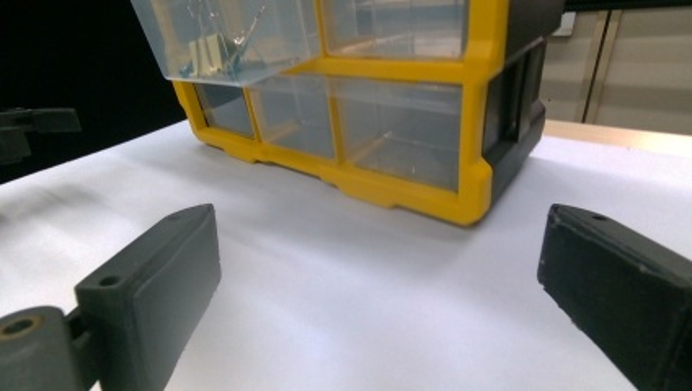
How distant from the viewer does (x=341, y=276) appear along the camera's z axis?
0.24m

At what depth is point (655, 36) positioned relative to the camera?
1.05 meters

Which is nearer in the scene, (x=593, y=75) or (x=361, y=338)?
(x=361, y=338)

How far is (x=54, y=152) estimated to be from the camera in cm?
103.4

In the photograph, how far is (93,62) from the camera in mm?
1051

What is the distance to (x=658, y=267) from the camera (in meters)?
0.06

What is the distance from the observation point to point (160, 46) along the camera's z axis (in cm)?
27.6

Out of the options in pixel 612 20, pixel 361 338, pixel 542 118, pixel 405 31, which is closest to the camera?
pixel 361 338

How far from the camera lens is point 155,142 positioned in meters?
0.52

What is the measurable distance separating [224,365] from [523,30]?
0.26 metres

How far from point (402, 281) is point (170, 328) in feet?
0.58

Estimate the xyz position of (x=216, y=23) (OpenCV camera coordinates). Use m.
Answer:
(-0.082, -0.109, 0.223)

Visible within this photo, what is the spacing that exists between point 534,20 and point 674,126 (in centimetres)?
129.3

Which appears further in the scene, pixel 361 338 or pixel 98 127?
pixel 98 127

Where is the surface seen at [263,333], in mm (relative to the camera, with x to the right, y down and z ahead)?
(-48, 81, 208)

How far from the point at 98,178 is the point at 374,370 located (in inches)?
16.56

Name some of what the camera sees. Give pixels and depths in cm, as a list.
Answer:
- organizer (384,106): 26.9 cm

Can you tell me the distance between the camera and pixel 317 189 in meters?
0.34
